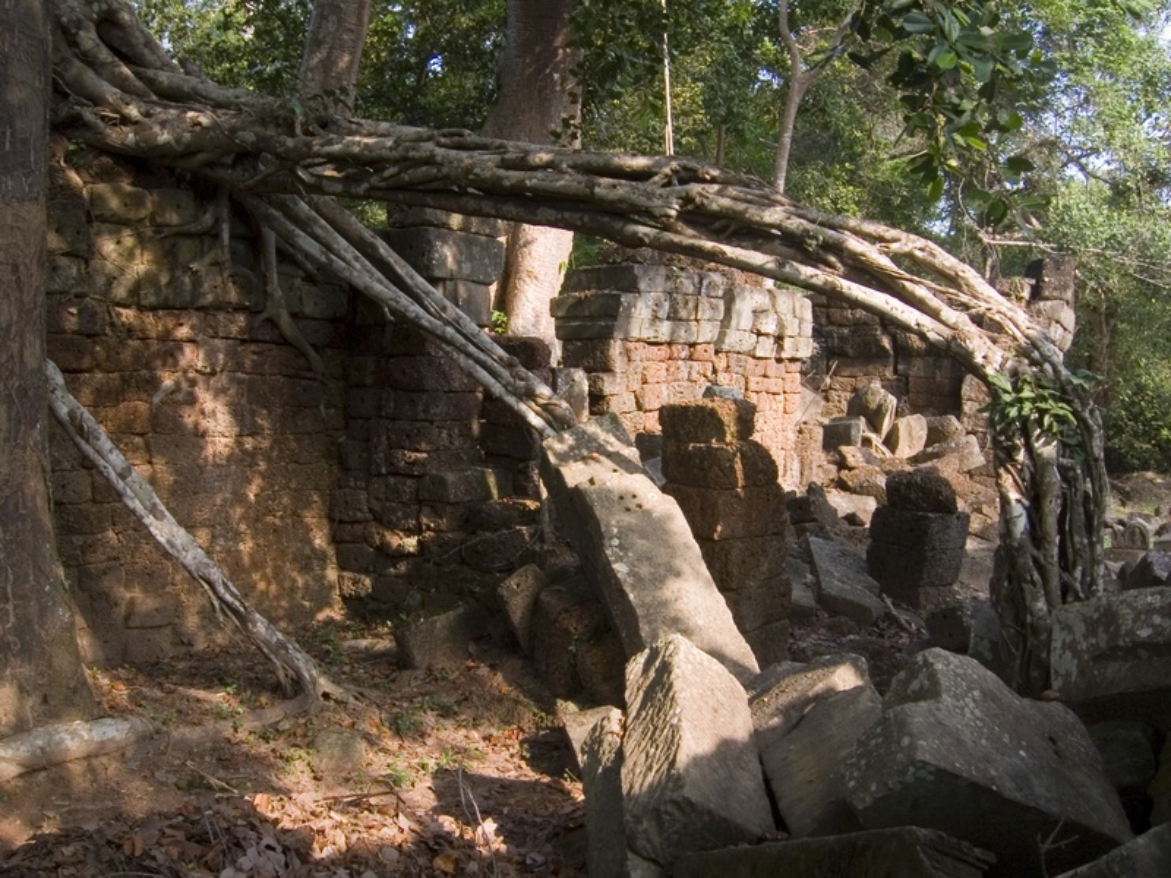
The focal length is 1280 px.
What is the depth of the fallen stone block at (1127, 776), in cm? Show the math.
Edges: (1099, 722), (1147, 828)
Real size: about 37.5 cm
Size in pixels = sqrt((1147 - 1099)^2 + (828 - 722)^2) = 116 px
Distance from the camera = focal length * real size / size in pixels = 1280 * 37.5 / 116 = 413.8 cm
